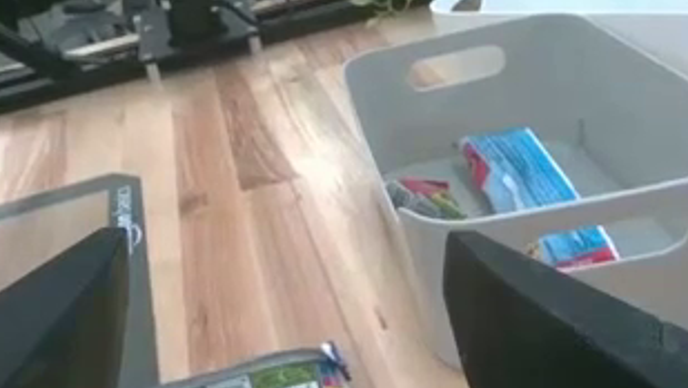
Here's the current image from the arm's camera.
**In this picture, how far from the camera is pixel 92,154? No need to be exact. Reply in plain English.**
It's roughly 580 mm from the lens.

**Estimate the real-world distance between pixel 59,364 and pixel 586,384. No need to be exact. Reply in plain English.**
Approximately 53 mm.

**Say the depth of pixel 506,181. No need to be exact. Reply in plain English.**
Somewhere near 396 mm.

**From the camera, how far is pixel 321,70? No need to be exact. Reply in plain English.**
658 mm from the camera.

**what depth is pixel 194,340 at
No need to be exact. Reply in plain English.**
Approximately 360 mm.

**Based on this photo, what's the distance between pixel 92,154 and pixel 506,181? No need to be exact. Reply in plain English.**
345 mm

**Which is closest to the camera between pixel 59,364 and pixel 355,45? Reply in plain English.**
pixel 59,364

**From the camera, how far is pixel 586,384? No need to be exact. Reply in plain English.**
Close to 80 mm.

